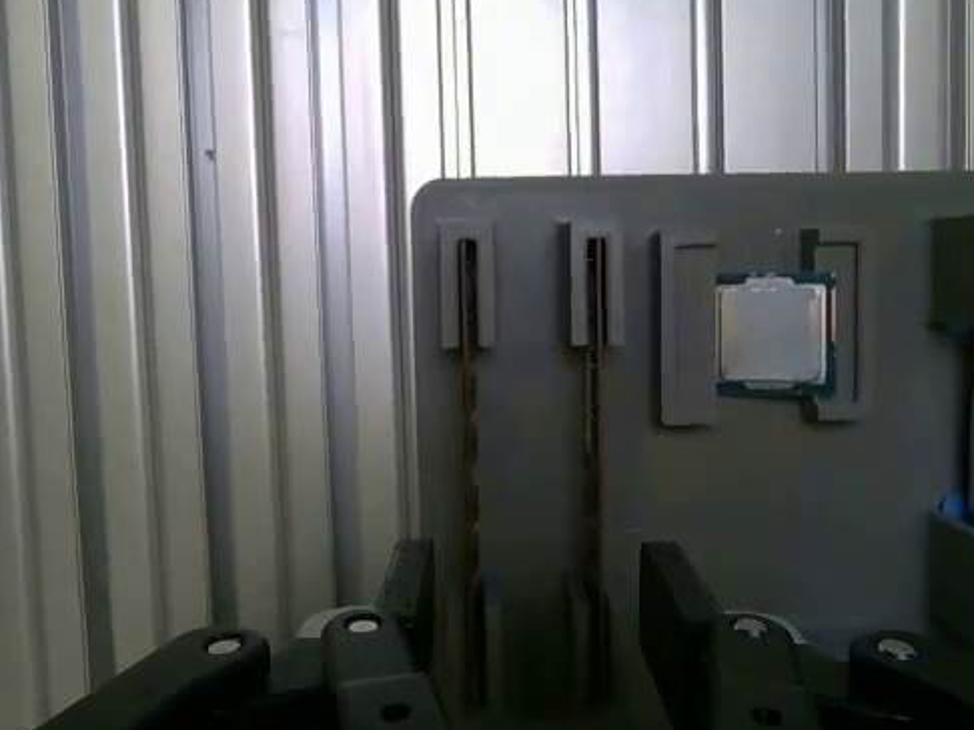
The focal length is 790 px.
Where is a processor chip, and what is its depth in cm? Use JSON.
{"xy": [772, 317], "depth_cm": 23.4}
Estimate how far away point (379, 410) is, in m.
0.248
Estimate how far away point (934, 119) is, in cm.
24.9
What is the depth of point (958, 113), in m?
0.250
